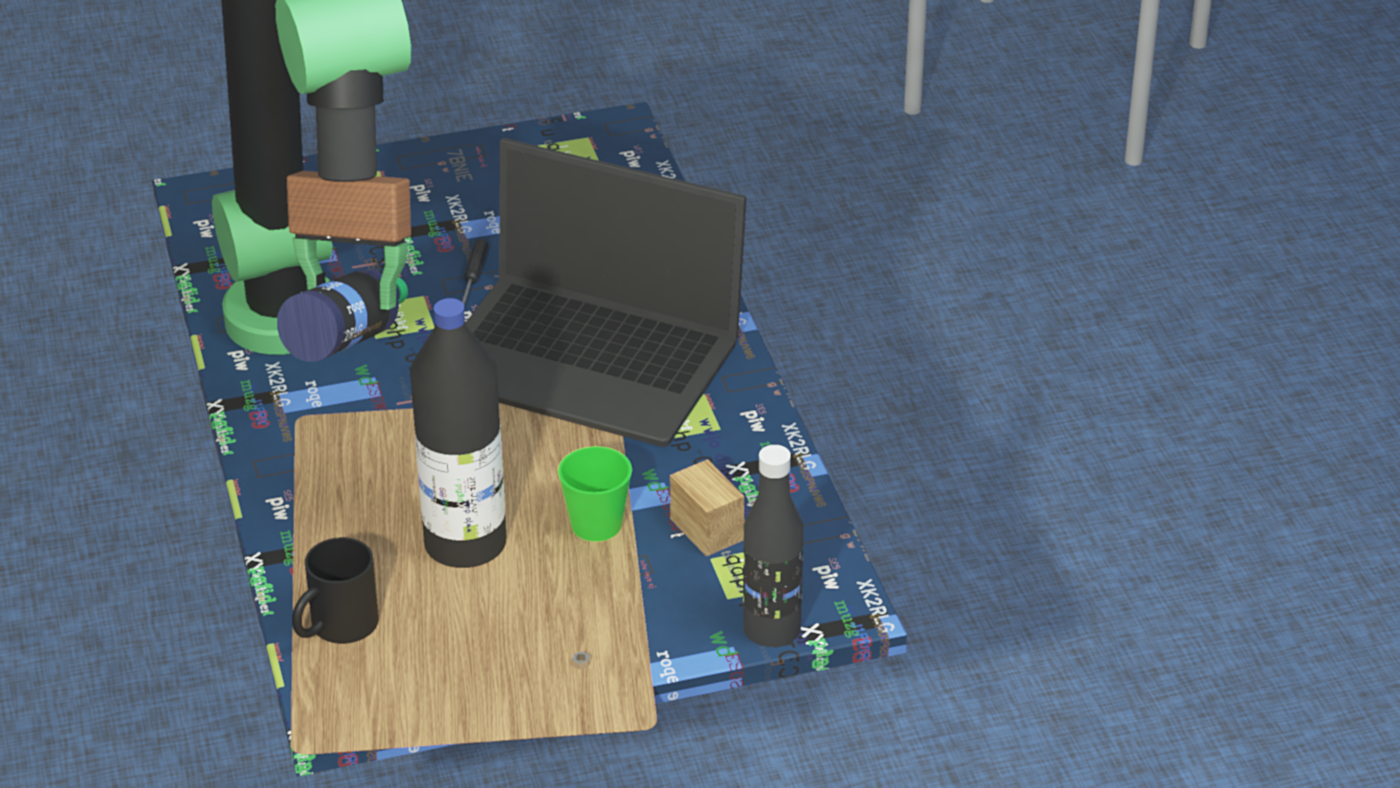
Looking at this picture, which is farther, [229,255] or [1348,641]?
[1348,641]

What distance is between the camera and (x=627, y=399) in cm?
334.0

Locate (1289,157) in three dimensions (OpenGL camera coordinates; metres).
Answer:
(0.956, 0.383, -4.846)

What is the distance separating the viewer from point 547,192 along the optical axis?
342.7 cm

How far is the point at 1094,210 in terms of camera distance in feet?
15.527

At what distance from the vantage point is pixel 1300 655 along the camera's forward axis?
394.8cm

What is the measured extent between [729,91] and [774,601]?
2118 mm

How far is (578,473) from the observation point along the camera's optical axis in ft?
10.439

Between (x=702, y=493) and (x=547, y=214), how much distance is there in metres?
0.469

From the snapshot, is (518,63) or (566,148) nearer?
(566,148)

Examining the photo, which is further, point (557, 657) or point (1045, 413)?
point (1045, 413)

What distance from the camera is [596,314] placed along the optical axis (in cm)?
346.0

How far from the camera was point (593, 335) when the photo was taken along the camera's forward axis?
342.9 cm

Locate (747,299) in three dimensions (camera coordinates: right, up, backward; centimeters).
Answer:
(7.2, 14.4, -455.5)

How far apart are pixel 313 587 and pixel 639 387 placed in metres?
0.514

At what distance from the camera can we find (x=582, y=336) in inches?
134.96

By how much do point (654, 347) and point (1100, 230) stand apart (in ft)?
4.800

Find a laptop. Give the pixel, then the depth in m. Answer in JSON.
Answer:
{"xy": [610, 292], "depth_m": 3.462}
